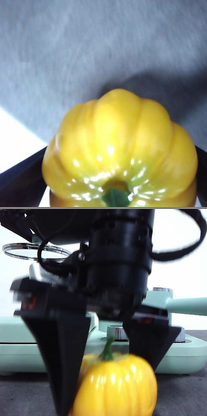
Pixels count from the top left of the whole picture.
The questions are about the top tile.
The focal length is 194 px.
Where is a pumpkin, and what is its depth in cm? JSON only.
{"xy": [121, 146], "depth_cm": 8.1}
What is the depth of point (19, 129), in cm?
15.3
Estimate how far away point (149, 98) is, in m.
0.13
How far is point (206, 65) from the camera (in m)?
0.12
